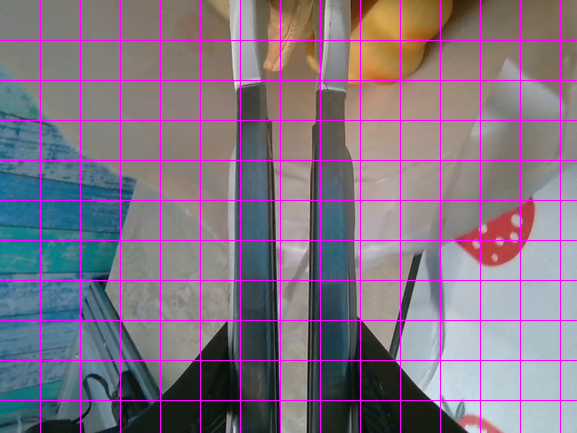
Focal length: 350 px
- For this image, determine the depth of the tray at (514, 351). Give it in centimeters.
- 18.4 cm
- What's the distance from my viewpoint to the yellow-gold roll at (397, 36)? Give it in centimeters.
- 18.0 cm
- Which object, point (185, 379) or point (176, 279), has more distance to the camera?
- point (176, 279)
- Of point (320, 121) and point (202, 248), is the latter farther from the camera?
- yep
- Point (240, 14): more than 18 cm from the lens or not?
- nope
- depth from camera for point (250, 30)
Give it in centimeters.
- 9.2 cm
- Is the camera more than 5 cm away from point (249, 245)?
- yep
